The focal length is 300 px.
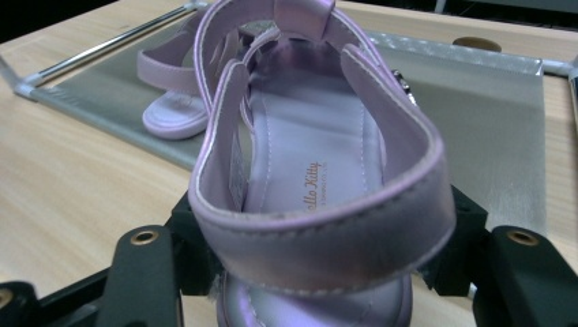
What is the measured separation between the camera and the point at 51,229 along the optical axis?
0.19 metres

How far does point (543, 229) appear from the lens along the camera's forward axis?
168mm

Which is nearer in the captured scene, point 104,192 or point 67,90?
point 104,192

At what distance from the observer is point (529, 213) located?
0.18 m

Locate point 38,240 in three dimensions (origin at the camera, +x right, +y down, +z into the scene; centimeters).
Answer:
(-15.4, 4.8, 18.1)

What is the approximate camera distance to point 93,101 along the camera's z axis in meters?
0.28

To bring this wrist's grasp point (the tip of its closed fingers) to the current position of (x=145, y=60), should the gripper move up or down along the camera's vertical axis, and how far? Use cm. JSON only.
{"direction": "up", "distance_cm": 7.5}

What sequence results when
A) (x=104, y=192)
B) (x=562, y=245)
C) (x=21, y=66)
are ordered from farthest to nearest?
(x=21, y=66) → (x=104, y=192) → (x=562, y=245)

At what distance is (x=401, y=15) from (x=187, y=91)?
32.3 cm

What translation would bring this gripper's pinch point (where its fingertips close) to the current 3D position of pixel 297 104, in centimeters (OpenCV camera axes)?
(-0.5, -3.4, 2.5)

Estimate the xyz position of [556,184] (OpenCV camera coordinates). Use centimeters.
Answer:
(17.5, 1.4, 19.1)

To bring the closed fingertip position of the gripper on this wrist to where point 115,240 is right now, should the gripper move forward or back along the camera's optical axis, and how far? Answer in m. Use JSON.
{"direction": "forward", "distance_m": 0.066}

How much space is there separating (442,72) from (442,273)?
0.879 ft

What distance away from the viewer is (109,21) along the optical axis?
17.03 inches

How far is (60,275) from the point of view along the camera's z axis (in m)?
0.17

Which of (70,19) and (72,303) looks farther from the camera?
(70,19)

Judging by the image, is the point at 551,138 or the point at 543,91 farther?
the point at 543,91

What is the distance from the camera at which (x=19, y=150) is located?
24.1 cm

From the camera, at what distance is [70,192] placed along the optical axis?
8.14 inches

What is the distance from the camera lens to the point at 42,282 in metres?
0.16

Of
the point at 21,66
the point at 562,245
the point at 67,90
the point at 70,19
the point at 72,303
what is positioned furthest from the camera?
the point at 70,19

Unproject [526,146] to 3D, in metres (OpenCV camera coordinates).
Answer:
(0.174, -0.012, 0.215)

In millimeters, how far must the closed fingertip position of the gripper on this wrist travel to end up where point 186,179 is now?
127

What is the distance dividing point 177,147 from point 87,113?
0.10m

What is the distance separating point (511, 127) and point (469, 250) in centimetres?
21.0

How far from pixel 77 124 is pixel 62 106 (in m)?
0.03

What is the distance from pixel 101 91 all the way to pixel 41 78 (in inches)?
3.10
